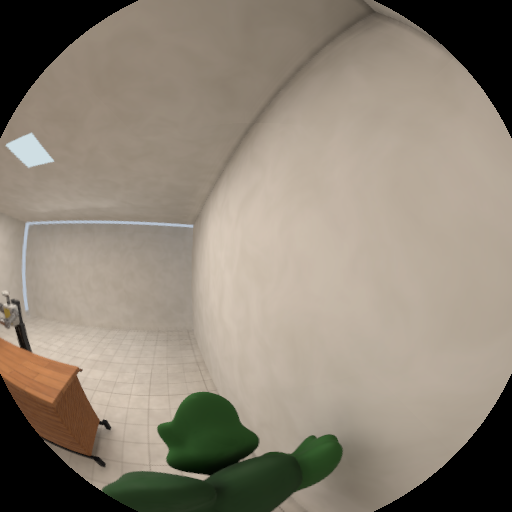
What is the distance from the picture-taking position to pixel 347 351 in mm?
400

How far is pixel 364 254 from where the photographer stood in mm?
390

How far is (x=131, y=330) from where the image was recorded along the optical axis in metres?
3.551

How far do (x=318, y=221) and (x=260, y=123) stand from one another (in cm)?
95.6

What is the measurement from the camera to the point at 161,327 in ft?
13.219

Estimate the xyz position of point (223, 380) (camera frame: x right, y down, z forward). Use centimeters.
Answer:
(-38.0, 145.6, 158.8)

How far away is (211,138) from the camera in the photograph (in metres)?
1.231

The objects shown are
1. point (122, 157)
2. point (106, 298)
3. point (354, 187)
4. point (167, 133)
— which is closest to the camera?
point (354, 187)

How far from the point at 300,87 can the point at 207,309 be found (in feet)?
8.236

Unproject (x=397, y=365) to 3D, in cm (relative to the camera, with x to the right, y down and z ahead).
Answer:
(35.0, 27.1, 25.1)

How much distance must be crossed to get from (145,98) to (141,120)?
24.5 cm

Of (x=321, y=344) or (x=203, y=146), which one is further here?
(x=203, y=146)

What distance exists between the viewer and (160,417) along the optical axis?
113.4 cm

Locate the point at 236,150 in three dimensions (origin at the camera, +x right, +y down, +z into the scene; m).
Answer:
(-0.186, -1.007, 1.398)

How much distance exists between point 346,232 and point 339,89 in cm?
58.7

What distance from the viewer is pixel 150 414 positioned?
1.124 m

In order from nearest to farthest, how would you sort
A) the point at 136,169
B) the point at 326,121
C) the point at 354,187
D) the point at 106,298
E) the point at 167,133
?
1. the point at 354,187
2. the point at 326,121
3. the point at 167,133
4. the point at 136,169
5. the point at 106,298

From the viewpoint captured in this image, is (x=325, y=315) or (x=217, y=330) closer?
(x=325, y=315)

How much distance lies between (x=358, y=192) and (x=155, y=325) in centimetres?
521.2

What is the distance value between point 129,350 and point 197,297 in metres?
2.072

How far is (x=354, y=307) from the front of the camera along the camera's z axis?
40.6cm

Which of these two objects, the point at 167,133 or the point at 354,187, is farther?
the point at 167,133

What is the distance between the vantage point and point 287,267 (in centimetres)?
69.7
